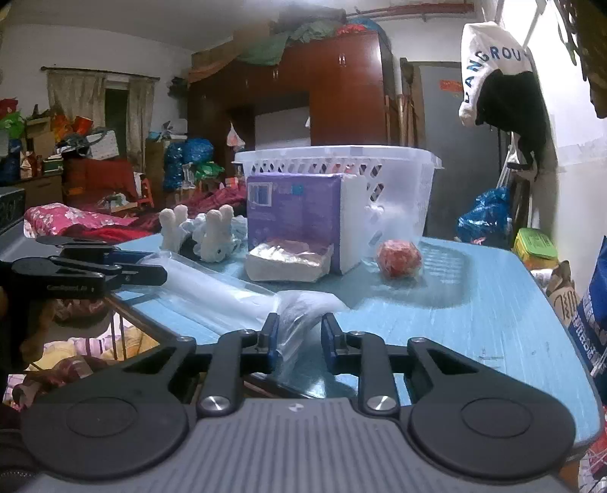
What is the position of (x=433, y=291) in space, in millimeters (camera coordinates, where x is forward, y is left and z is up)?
(237, -121, -34)

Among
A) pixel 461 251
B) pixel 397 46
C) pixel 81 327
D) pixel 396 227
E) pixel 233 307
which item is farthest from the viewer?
pixel 397 46

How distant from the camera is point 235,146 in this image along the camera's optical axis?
3.226m

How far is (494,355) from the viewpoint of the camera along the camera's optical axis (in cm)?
14.1

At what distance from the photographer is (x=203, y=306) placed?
0.684ft

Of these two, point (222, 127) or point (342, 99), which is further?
point (222, 127)

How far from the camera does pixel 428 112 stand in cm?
224.6

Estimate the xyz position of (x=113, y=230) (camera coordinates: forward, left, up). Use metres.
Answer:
(0.961, 0.756, 0.095)

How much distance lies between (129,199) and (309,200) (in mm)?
3327

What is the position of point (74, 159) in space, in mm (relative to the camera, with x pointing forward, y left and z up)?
(2179, 2410, 1009)

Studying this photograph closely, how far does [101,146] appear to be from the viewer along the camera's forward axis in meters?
2.417

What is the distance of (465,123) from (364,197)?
1170 mm

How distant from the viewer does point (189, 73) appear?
10.424 feet

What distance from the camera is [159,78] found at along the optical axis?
3226 mm

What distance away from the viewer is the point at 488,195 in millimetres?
1431

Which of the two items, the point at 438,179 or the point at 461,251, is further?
the point at 438,179

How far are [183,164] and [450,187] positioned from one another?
9.798ft

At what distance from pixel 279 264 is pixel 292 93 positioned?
9.479 ft

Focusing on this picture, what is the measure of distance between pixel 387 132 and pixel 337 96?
608mm

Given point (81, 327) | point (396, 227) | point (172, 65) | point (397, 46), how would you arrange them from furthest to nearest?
point (172, 65) > point (397, 46) > point (81, 327) > point (396, 227)

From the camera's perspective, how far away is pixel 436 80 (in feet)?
6.911

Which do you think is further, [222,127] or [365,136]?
[222,127]

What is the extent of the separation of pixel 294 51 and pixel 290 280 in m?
3.079
